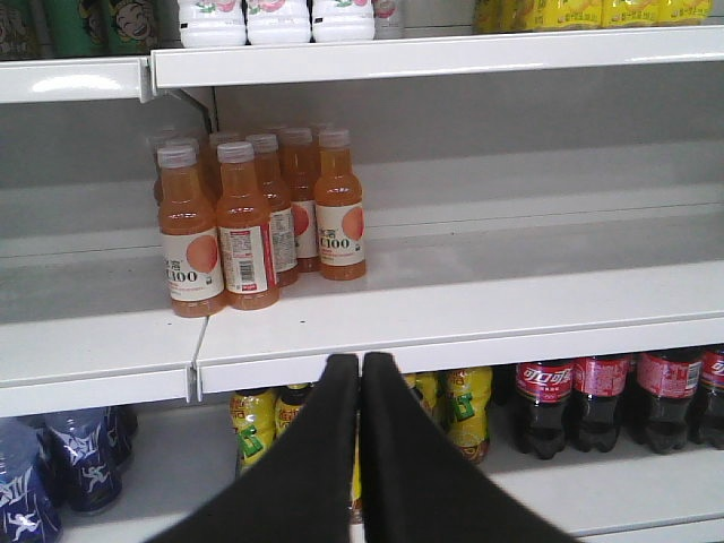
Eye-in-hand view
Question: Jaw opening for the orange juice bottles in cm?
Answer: 5.9 centimeters

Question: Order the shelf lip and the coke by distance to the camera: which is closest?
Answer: The shelf lip

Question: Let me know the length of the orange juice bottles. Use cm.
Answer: 19.9 centimeters

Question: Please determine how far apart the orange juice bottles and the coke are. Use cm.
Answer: 47.5 centimeters

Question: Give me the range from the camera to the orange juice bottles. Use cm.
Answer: 65.0 centimeters

